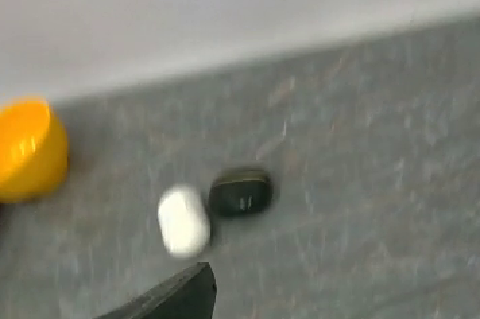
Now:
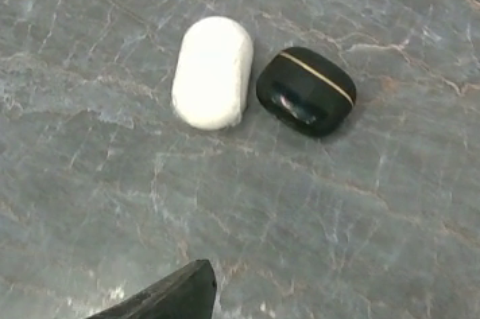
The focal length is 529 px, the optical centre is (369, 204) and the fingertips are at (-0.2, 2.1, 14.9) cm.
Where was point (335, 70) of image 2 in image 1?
[250, 171]
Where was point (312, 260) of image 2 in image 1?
[297, 277]
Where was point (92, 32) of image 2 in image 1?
[113, 253]
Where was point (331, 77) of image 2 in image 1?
[248, 176]
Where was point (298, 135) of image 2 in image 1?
[251, 218]
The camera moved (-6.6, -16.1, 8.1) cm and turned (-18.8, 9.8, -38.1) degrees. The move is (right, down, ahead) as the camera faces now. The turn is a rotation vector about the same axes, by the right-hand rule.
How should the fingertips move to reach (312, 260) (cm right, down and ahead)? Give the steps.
Same point in image 1: (297, 277)
Lens distortion: small
With the camera's turn undone = (297, 277) rotated by (18.8, -9.8, 38.1) degrees = (231, 18)
Parallax in y = 18 - 260 = -242 px
Pixels from centre = 18 - 204 = -186 px
Depth = (focal length · move down - pixels from centre · move ahead) / parallax = (529 · (-16.1) - (-186) · 8.1) / (-242) = (-8516.9 - (-1506.6)) / (-242) = -7010.3 / (-242) = 29.0 cm
Right of the camera = (x - centre x) · depth / focal length = (312 - 369) · 29.0 / 529 = -3.1 cm
Down from the camera = (y - centre y) · depth / focal length = (260 - 204) · 29.0 / 529 = 3.1 cm
From the fingertips = (right, down, depth) - fingertips = (-3.1, 3.1, 29.0) - (-0.2, 2.1, 14.9) = (-2.9, 1.0, 14.1) cm
Between the fingers? no
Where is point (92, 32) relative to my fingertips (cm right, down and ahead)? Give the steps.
Same point in image 1: (113, 253)
Lens distortion: small
With the camera's turn undone = (113, 253) rotated by (18.8, -9.8, 38.1) degrees = (61, -153)
Parallax in y = -153 - 32 = -185 px
Pixels from centre = -153 - 204 = -357 px
Depth = (focal length · move down - pixels from centre · move ahead) / parallax = (529 · (-16.1) - (-357) · 8.1) / (-185) = (-8516.9 - (-2891.7)) / (-185) = -5625.2 / (-185) = 30.4 cm
Right of the camera ≈ -16.1 cm
Down from the camera ≈ -10.0 cm
From the fingertips = (right, down, depth) - fingertips = (-16.1, -10.0, 30.4) - (-0.2, 2.1, 14.9) = (-15.9, -12.1, 15.5) cm
Between the fingers? no
